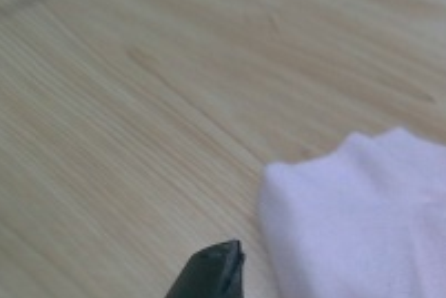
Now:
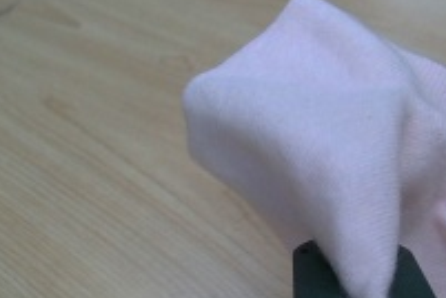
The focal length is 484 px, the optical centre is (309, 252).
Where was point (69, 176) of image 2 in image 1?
[148, 126]
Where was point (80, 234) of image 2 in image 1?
[155, 183]
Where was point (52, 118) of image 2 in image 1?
[134, 70]
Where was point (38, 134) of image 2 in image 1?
[121, 84]
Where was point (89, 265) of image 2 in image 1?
[162, 214]
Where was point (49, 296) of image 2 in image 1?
[121, 240]
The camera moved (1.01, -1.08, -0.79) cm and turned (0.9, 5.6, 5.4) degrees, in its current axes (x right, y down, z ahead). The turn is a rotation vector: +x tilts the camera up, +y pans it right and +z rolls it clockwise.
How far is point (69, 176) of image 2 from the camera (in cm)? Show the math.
Match in image 1: (148, 126)
Lens distortion: small
Without the rotation = (148, 126) rotated by (-0.9, -5.6, -5.4) degrees = (83, 148)
Disparity in y = 148 - 176 = -28 px
Pixels from centre = 148 - 252 = -104 px
Depth = (focal length × move down - pixels from centre × move ahead) / disparity = (484 × (-1.08) - (-104) × (-0.79)) / (-28) = (-522.72 - 82.16) / (-28) = -604.88 / (-28) = 21.6 cm
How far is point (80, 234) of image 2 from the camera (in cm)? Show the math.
Match in image 1: (155, 183)
Lens distortion: small
Without the rotation = (155, 183) rotated by (-0.9, -5.6, -5.4) degrees = (96, 206)
Disparity in y = 206 - 234 = -28 px
Pixels from centre = 206 - 252 = -46 px
Depth = (focal length × move down - pixels from centre × move ahead) / disparity = (484 × (-1.08) - (-46) × (-0.79)) / (-28) = (-522.72 - 36.34) / (-28) = -559.06 / (-28) = 20.0 cm
